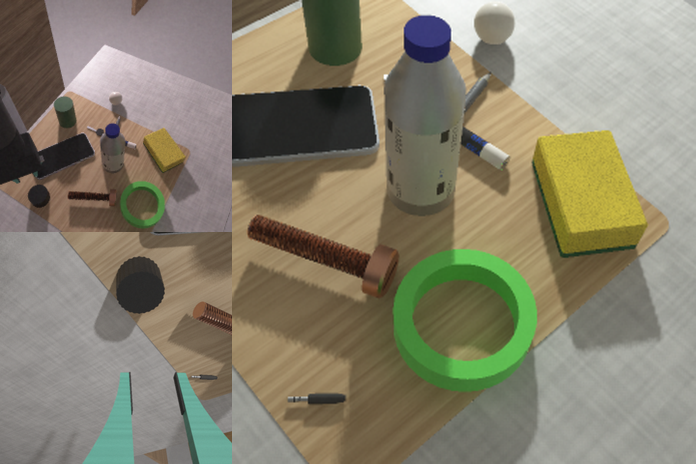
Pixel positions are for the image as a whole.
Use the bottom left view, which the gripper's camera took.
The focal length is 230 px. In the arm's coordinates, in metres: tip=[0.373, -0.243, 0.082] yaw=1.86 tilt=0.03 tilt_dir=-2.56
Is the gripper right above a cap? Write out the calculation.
Cap: pixel (139, 285)
Going straight down, the gripper lands at: (141, 295)
Offset right in the picture ≈ -0.002 m
Offset up in the picture ≈ 0.010 m
Picture right, in the arm's axes = (cos(yaw), sin(yaw)) = (cos(1.86), sin(1.86)) = (-0.285, 0.958)
Picture up, in the arm's axes = (-sin(yaw), cos(yaw)) = (-0.958, -0.285)
Move = offset right × picture right + offset up × picture up = -0.002 × (-0.285, 0.958) + 0.010 × (-0.958, -0.285) = (-0.009, -0.005) m
Target = tip + move = (0.373, -0.243) + (-0.009, -0.005) = (0.364, -0.248) m
Length of the move = √((-0.009)² + (-0.005)²) = 0.010 m
Lined up (within 0.02 m)? 0.010 < 0.02, so yes
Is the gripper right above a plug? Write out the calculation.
Plug: pixel (205, 377)
Going straight down, the gripper lands at: (141, 295)
Offset right in the picture ≈ 0.109 m
Offset up in the picture ≈ -0.155 m
Picture right, in the arm's axes = (cos(yaw), sin(yaw)) = (cos(1.86), sin(1.86)) = (-0.285, 0.958)
Picture up, in the arm's axes = (-sin(yaw), cos(yaw)) = (-0.958, -0.285)
Move = offset right × picture right + offset up × picture up = 0.109 × (-0.285, 0.958) + (-0.155) × (-0.958, -0.285) = (0.117, 0.149) m
Target = tip + move = (0.373, -0.243) + (0.117, 0.149) = (0.490, -0.094) m
Length of the move = √(0.117² + 0.149²) = 0.189 m
Lined up (within 0.02 m)? 0.189 ≥ 0.02, so no
